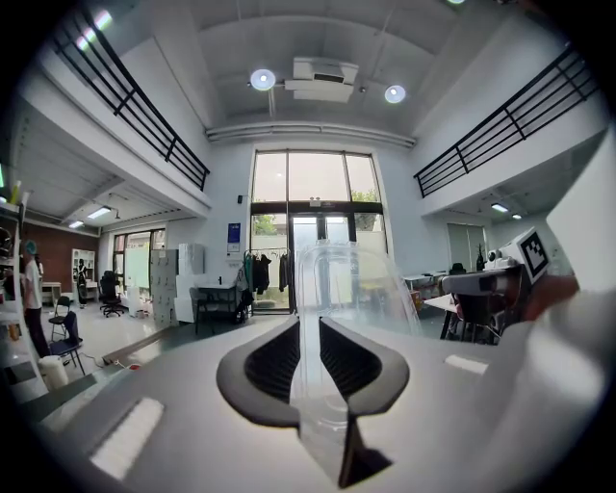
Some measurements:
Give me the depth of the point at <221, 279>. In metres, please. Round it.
The camera is 2.93 metres from the point at <221, 279>.
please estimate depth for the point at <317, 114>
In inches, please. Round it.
Around 131 inches.
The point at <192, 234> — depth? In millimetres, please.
Looks like 2991 millimetres.
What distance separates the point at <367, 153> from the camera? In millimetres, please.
That's 3911 millimetres.
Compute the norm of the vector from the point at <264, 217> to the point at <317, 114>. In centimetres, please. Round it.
Around 337 centimetres, point to point.
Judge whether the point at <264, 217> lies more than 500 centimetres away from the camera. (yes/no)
no
